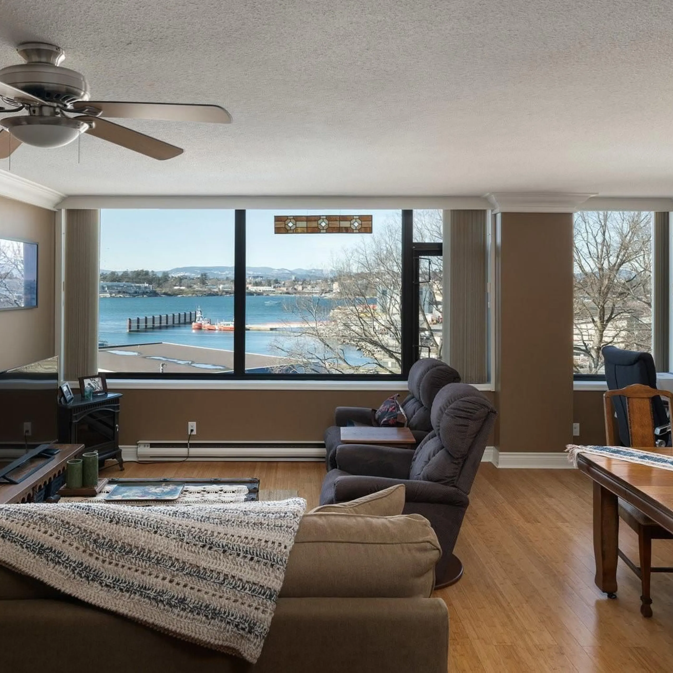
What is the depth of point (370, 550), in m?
1.52
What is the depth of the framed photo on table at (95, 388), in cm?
559.4
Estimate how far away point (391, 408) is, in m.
5.10
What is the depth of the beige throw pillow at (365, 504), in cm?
181.0
